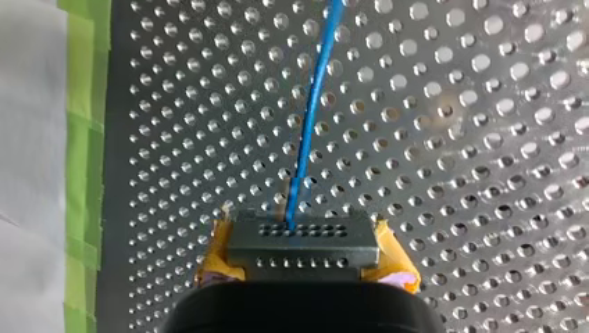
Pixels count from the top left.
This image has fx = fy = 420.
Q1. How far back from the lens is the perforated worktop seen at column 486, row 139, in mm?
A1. Somewhere near 242 millimeters.

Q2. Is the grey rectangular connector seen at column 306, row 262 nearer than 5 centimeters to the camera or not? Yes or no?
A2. No

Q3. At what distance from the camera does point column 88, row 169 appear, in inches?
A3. About 14.3 inches.

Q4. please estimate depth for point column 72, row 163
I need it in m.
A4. Depth: 0.368 meters.

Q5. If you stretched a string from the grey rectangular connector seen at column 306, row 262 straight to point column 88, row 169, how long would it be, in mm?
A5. roughly 306 millimeters

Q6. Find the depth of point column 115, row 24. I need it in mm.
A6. Close to 304 millimeters.

